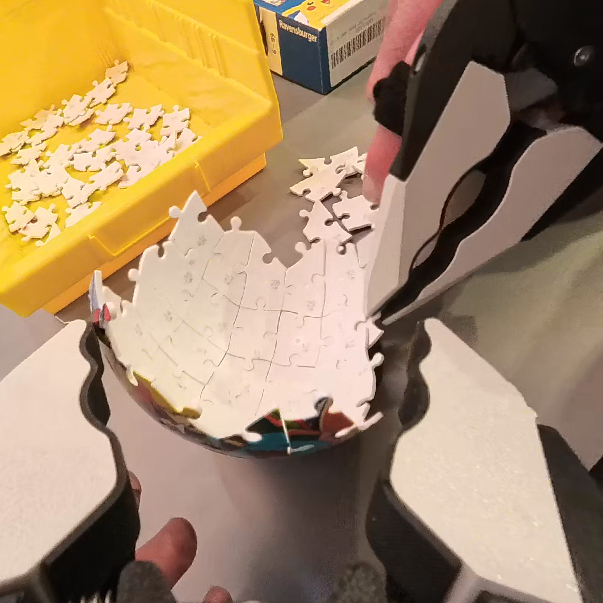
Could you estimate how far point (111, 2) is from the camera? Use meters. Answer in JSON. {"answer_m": 0.392}
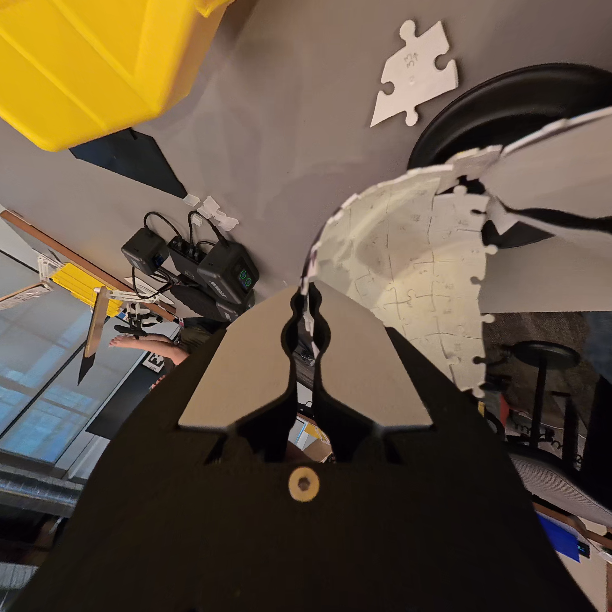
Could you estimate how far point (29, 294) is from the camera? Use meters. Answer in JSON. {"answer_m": 1.461}
